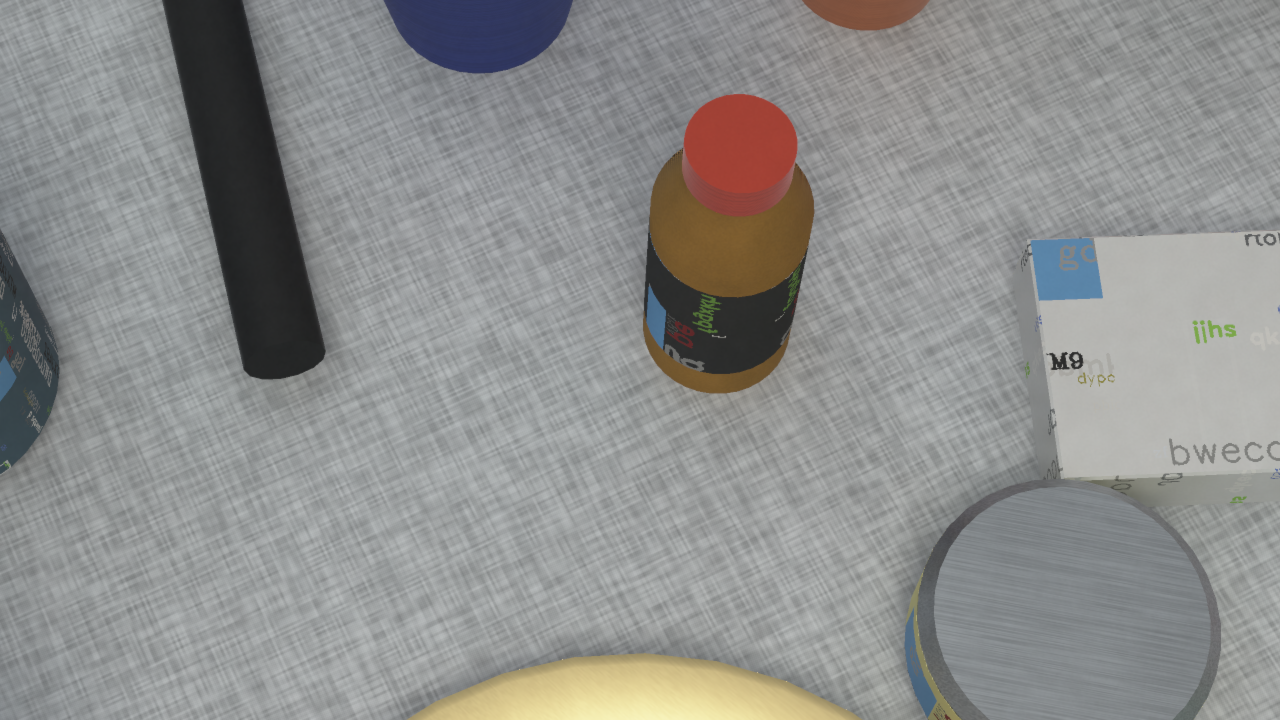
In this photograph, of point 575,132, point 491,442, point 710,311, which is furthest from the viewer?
point 575,132

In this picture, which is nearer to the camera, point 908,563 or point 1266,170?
point 908,563

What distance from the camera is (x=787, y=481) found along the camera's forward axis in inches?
26.36

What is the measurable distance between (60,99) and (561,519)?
21.7 centimetres

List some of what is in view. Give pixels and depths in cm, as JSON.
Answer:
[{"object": "bottle", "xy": [727, 247], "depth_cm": 60.1}]

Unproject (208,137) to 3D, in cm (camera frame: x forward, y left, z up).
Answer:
(68.6, 13.3, 6.9)

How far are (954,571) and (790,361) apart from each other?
9.6cm

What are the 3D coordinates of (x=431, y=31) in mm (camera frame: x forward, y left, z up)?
(698, 65, 103)

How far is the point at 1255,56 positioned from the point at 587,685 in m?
0.311

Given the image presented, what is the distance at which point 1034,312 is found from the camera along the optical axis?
670 millimetres

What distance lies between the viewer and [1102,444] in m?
0.648

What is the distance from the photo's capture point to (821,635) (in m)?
0.650

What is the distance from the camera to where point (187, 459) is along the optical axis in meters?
0.668

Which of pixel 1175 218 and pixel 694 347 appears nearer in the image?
pixel 694 347

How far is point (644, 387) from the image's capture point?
2.234ft

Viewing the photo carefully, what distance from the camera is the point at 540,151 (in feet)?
2.342

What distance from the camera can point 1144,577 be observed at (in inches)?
24.52

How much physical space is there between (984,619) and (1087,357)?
0.092m
